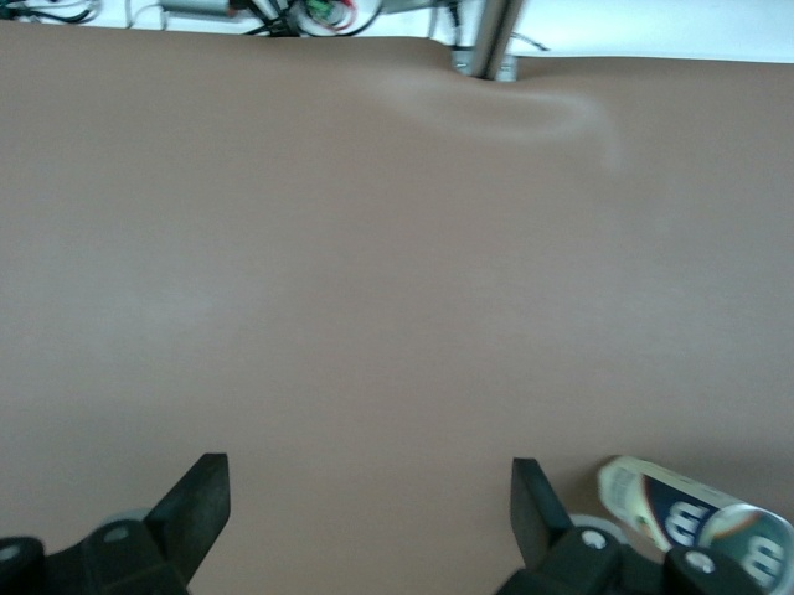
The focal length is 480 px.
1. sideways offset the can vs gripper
260 mm right, more or less.
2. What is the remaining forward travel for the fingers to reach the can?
It's 283 mm.
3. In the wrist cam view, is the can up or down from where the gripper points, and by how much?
156 mm down.
